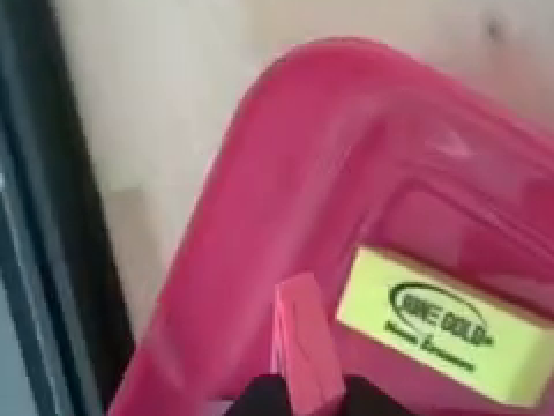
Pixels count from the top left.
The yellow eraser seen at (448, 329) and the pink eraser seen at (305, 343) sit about 7.0cm from each other.
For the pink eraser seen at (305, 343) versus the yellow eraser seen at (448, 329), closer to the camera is the pink eraser.
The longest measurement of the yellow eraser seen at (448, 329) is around 5.0cm.
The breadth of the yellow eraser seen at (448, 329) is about 2.1cm.
